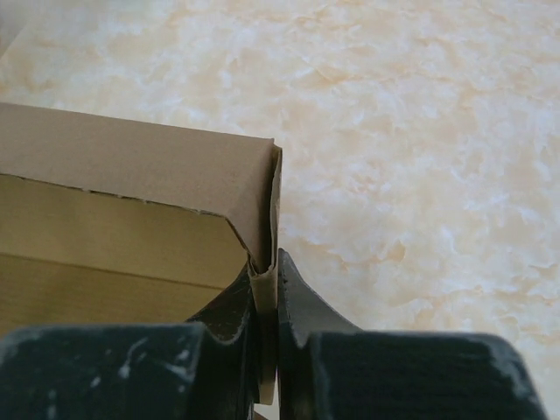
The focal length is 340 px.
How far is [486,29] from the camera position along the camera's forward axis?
0.42 meters

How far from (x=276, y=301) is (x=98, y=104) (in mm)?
355

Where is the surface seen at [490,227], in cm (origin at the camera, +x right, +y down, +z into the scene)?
(20.3, 1.4, 32.7)

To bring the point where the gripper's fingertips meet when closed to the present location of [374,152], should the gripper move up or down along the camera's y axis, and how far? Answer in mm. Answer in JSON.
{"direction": "up", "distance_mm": 82}

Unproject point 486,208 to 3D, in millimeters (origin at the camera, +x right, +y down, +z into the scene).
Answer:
(204, -4, 334)

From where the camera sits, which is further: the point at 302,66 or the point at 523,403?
the point at 302,66

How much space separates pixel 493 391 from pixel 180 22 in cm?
46.7

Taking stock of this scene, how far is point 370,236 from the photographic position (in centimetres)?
31.9

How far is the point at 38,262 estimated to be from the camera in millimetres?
179

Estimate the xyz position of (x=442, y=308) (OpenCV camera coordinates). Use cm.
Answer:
(14.2, 8.4, 29.8)

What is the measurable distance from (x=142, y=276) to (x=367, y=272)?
0.657 ft

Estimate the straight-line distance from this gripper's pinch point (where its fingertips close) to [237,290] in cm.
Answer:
5.0

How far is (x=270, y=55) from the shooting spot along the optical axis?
1.286ft

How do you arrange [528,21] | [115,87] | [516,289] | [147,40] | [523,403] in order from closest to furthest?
[523,403] < [516,289] < [115,87] < [147,40] < [528,21]

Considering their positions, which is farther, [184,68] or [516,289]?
[184,68]

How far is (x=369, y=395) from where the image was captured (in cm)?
3.0

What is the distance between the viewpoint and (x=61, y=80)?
369 millimetres

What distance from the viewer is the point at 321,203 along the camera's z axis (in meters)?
0.33

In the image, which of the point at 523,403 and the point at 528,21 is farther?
the point at 528,21

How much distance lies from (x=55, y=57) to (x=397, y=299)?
0.44 meters

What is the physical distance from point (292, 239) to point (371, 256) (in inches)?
2.89

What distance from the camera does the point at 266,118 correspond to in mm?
361

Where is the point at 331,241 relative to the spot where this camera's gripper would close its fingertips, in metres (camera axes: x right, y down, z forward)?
(0.051, 0.006, 0.167)

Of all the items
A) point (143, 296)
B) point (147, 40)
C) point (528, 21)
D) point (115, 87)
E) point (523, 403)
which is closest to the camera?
point (523, 403)

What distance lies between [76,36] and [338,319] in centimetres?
45.9

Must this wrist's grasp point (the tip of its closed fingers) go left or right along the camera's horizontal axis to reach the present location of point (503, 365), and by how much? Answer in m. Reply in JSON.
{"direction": "right", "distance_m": 0.025}

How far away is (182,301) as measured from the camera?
167mm
